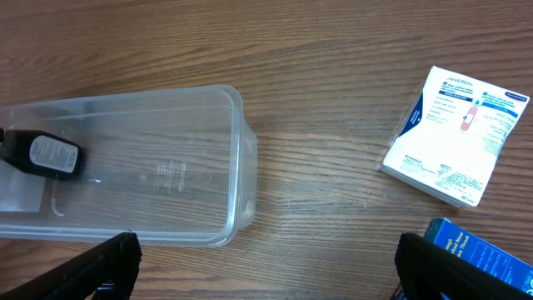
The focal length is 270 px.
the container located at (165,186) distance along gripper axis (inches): 8.3
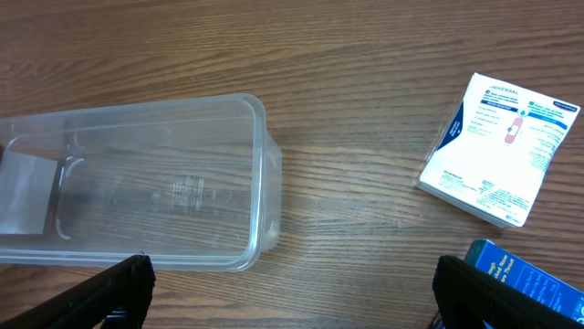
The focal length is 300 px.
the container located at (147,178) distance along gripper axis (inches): 9.4
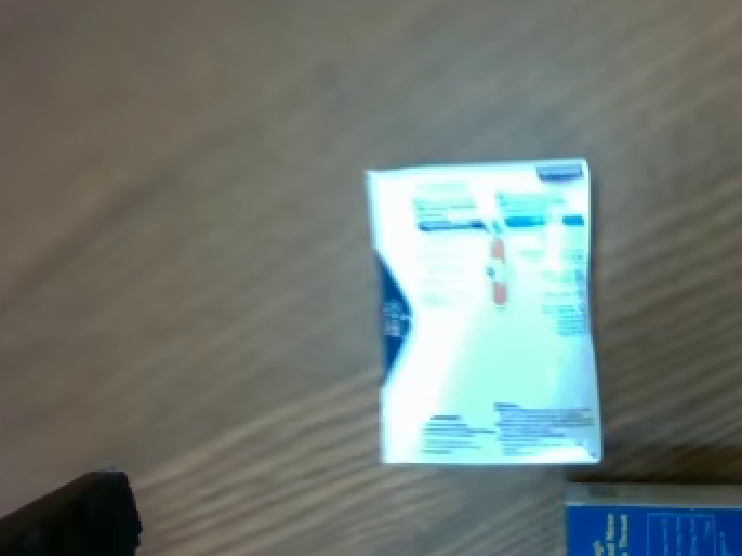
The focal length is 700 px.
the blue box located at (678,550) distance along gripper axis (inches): 4.5
